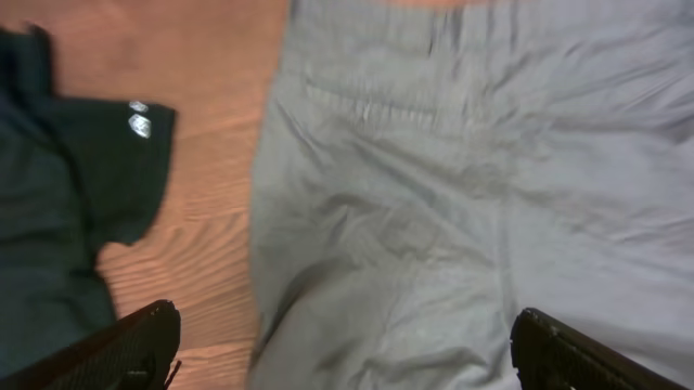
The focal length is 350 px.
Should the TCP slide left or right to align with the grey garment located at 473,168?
right
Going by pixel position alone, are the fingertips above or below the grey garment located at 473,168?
below
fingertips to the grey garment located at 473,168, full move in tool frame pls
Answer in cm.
12.5 right, 5.8 down, 25.8 forward
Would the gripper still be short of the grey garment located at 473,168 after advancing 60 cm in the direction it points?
nope
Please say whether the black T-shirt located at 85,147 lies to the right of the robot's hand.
nope
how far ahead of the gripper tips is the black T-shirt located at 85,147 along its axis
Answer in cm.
26.5
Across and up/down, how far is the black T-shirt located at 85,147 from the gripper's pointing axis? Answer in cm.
26.5 left, 3.9 down
